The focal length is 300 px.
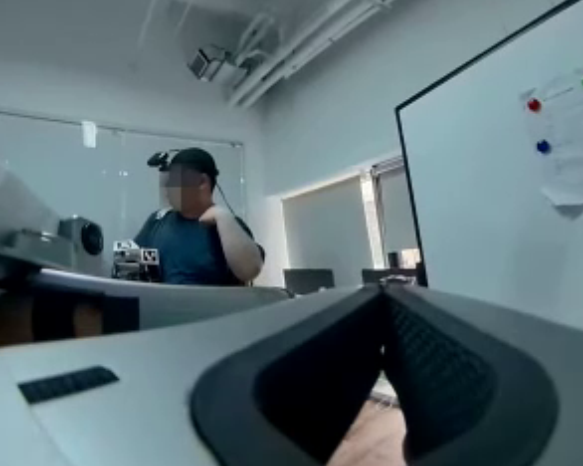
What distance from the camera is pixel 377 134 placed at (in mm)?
1974

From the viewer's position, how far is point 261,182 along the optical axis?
10.677 feet

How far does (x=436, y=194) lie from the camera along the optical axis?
2.804 feet

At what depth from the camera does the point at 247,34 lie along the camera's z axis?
246.6cm

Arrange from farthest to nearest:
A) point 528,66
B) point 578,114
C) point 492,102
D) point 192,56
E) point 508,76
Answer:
point 192,56 → point 492,102 → point 508,76 → point 528,66 → point 578,114

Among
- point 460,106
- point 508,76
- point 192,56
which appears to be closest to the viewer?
point 508,76

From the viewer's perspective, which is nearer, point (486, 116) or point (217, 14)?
point (486, 116)

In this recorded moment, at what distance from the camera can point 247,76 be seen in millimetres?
2718

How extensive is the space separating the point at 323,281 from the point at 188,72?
8.072ft

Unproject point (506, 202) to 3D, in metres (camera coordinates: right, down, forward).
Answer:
(0.530, -0.051, 0.630)

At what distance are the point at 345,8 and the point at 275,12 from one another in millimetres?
1000

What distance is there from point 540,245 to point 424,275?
43.1 centimetres

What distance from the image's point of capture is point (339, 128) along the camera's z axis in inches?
90.67

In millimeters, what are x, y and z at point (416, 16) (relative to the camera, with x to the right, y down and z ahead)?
(776, -1413, 1515)

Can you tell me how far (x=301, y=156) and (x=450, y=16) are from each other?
1.796m

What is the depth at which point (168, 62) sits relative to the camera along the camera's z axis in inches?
110.33

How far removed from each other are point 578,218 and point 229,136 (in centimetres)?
309.8

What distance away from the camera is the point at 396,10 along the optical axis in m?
1.636

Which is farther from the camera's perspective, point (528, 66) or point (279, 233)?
point (279, 233)

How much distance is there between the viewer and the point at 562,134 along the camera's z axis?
0.454 meters

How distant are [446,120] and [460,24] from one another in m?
1.124

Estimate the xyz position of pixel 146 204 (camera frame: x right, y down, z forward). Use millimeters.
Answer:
(-1322, -209, 2775)

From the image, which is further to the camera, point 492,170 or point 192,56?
point 192,56
